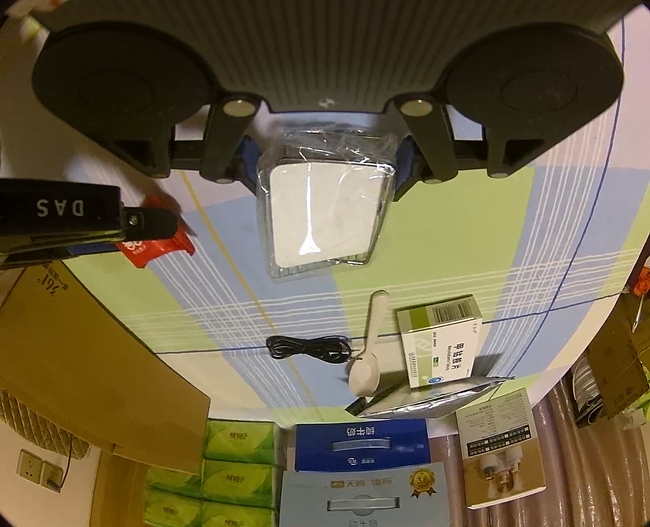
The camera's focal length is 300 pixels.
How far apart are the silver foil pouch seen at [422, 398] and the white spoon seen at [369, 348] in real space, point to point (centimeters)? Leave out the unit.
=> 9.0
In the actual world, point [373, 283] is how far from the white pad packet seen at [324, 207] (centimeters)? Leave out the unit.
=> 11.1
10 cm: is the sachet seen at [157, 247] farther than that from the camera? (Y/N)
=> Y
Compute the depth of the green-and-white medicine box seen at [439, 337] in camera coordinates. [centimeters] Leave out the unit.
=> 24.4
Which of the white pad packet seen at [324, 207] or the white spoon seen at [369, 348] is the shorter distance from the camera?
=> white pad packet
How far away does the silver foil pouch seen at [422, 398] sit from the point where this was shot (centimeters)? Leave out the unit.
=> 30.3
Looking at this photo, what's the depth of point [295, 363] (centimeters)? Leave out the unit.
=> 32.7
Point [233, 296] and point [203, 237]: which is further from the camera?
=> point [233, 296]
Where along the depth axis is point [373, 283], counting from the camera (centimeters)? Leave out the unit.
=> 23.5
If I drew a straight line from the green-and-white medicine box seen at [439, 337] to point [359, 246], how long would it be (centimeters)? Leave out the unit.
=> 13.7
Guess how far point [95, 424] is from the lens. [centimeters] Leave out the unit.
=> 20.3
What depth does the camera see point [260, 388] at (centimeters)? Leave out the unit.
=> 38.0
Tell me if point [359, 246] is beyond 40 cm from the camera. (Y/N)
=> N
